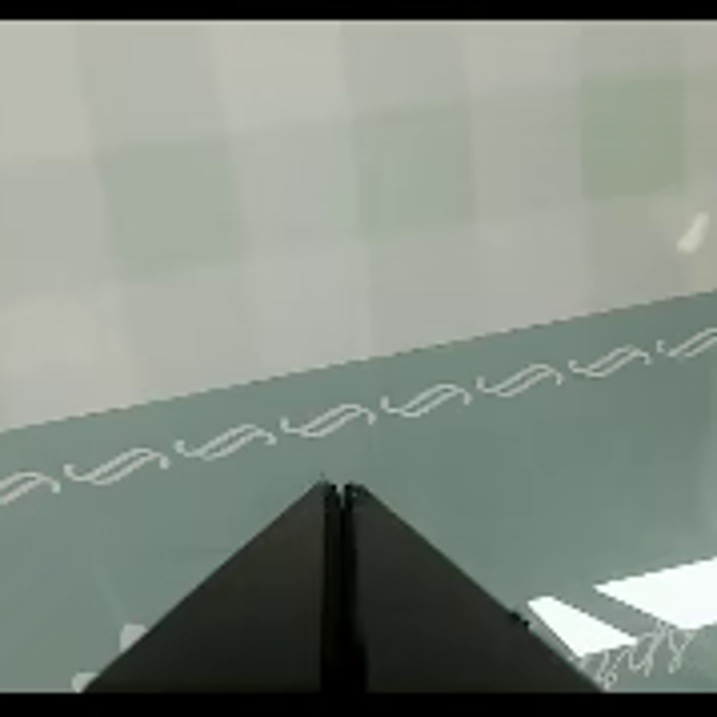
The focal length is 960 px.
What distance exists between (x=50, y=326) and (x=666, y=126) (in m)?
0.218

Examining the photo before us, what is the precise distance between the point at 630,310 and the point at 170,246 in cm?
16.5

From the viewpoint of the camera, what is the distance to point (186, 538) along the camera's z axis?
322 millimetres

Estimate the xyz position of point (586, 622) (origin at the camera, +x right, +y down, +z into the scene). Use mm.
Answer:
(88, 102, 370)

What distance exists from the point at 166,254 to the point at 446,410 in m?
0.110

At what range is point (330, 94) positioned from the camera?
0.997 feet

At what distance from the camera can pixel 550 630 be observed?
1.203 feet

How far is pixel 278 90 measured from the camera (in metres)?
0.300

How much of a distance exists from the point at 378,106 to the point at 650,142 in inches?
3.90

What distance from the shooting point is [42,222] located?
0.951 feet

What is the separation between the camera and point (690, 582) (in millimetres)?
379

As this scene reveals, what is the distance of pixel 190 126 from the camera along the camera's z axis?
0.295 meters

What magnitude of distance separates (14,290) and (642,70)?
8.61 inches

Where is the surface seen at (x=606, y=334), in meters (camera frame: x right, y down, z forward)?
(0.090, -0.009, 0.347)

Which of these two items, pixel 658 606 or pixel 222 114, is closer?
pixel 222 114

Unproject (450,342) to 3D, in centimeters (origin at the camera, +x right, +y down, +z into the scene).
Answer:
(3.2, -0.6, 33.2)

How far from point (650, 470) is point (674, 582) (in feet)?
0.162

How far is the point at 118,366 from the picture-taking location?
305 millimetres

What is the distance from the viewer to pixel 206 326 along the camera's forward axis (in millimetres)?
309
